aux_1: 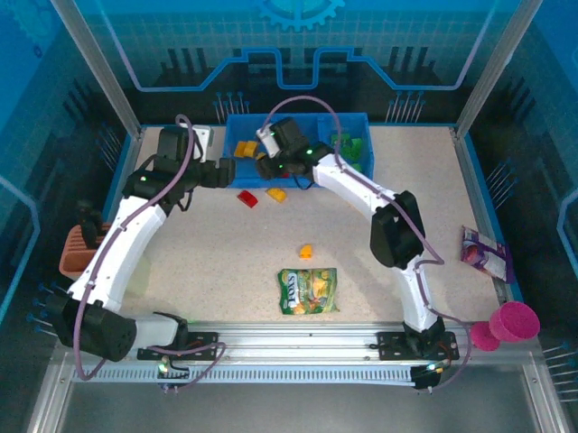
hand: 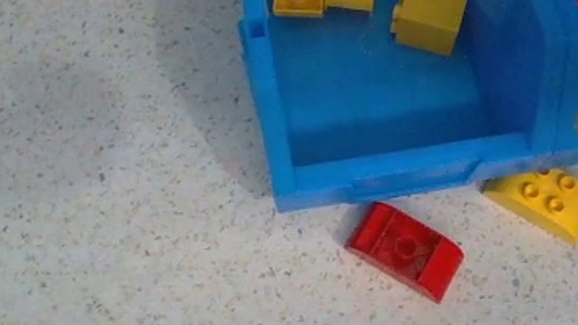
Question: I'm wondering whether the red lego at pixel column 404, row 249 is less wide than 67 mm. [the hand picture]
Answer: Yes

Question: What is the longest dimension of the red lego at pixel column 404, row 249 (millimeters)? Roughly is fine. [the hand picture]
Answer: 61 mm

